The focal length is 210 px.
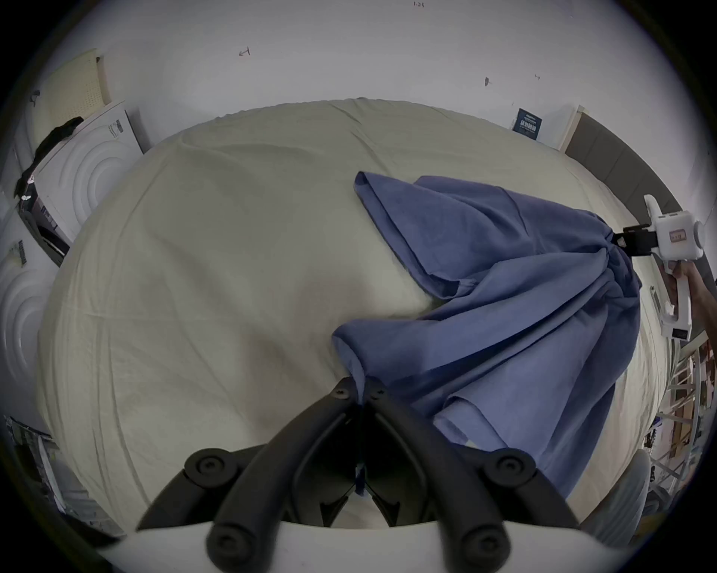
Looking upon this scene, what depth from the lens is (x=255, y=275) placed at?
155 mm

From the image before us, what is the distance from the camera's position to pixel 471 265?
0.548 ft

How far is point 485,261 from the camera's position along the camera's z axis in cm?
16.7

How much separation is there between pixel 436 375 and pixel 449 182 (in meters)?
0.199

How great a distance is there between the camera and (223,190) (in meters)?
0.213

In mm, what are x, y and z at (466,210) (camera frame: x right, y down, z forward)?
(99, -71, 172)

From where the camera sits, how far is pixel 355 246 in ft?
0.565

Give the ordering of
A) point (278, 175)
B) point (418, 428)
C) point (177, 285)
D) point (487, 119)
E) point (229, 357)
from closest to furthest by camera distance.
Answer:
point (418, 428), point (229, 357), point (177, 285), point (278, 175), point (487, 119)

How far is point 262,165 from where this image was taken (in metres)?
0.241

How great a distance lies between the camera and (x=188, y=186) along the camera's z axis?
227 mm

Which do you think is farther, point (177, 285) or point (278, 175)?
point (278, 175)

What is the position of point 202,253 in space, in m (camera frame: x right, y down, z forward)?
(-0.147, -0.032, 0.164)

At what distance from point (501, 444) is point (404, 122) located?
0.558 meters

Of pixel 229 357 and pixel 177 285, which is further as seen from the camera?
pixel 177 285

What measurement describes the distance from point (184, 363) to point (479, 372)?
0.704 feet

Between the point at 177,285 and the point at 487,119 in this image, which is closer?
the point at 177,285

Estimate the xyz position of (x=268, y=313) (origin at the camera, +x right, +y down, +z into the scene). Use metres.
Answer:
(-0.063, 0.019, 0.140)

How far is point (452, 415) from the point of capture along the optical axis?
0.110 metres

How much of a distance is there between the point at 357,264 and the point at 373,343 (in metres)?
0.064

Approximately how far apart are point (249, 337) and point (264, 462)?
0.102 m

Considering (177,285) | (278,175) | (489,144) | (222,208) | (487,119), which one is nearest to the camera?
(177,285)

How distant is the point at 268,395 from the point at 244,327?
0.050 metres

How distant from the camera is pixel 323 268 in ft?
0.526
